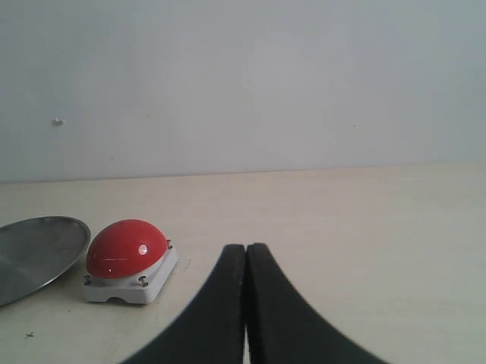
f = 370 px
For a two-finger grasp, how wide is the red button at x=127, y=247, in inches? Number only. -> 4.0
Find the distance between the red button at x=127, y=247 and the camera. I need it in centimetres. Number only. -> 41.3
